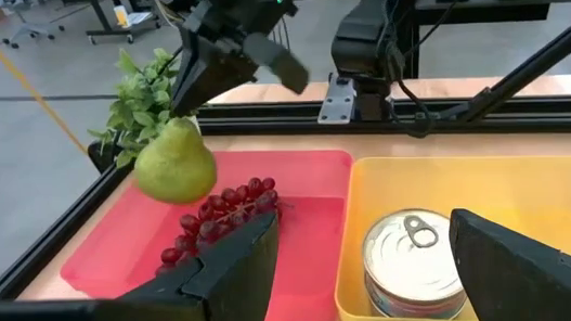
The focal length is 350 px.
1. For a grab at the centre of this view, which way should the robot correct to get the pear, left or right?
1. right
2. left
2.
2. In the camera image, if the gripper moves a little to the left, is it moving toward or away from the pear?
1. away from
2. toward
2.
